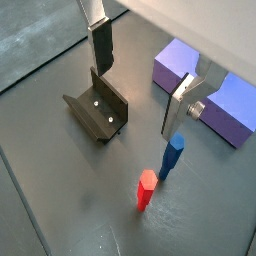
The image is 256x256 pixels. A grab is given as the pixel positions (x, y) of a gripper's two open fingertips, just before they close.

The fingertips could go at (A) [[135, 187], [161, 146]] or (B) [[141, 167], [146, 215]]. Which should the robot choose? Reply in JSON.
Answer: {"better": "B", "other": "slips"}

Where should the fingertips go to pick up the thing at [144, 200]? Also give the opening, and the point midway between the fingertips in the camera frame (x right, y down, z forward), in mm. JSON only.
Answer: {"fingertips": [[131, 182], [160, 197]], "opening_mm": 43, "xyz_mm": [29, 66, 221]}

